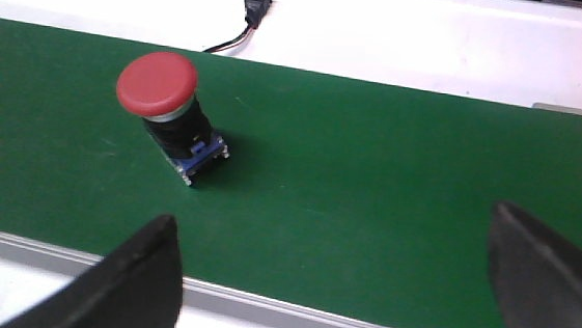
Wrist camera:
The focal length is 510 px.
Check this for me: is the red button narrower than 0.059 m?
yes
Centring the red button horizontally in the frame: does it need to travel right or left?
right
